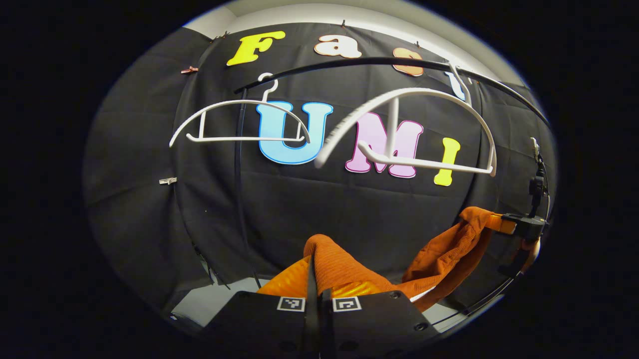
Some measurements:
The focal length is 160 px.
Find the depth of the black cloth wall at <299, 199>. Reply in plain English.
In this image, the depth of the black cloth wall at <299, 199> is roughly 670 mm.
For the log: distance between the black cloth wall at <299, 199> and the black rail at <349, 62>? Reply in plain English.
The estimated distance from the black rail at <349, 62> to the black cloth wall at <299, 199> is 587 mm.
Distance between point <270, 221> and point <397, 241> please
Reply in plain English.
The distance of point <270, 221> from point <397, 241> is about 660 mm.
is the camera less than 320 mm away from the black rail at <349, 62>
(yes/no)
yes
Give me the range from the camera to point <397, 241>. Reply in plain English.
The distance between the lens and point <397, 241> is 719 mm.
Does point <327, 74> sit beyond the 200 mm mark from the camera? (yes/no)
yes
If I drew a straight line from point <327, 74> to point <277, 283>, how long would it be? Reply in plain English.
The Euclidean distance from point <327, 74> to point <277, 283> measures 788 mm.
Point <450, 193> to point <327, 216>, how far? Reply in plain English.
Measured point to point, point <450, 193> and point <327, 216> are 665 mm apart.
